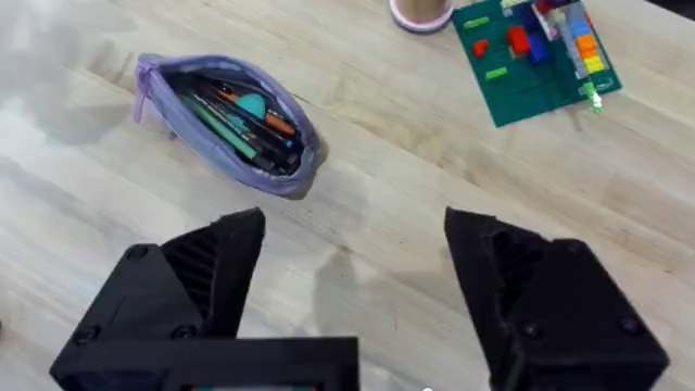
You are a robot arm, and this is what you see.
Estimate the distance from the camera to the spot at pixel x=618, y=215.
The spot at pixel x=618, y=215 sits about 44.6 centimeters away.
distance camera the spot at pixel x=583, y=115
Roughly 46.9 centimeters.
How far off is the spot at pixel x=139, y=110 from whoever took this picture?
Around 47.3 centimeters.
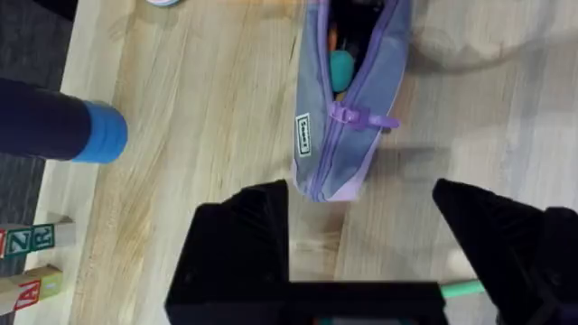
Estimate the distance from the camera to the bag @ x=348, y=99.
The bag @ x=348, y=99 sits about 26.6 centimeters away.
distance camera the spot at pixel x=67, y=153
Roughly 35.7 centimeters.
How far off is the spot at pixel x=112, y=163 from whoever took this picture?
Around 42.2 centimeters.
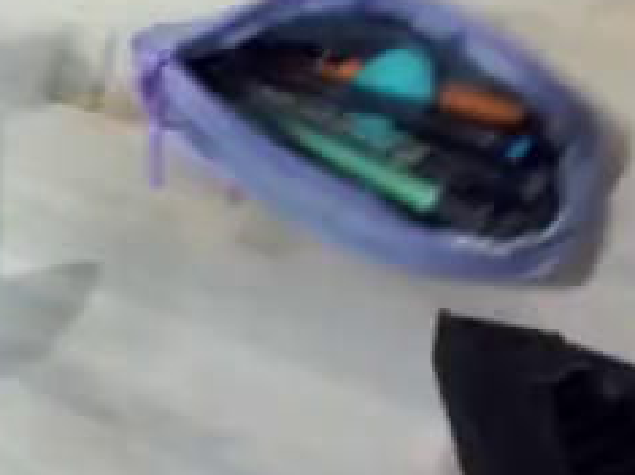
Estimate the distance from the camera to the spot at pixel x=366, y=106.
The spot at pixel x=366, y=106 sits about 43.8 centimeters away.
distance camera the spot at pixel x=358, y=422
Roughly 45.8 centimeters.
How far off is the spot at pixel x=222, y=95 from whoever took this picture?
Around 44.4 centimeters.
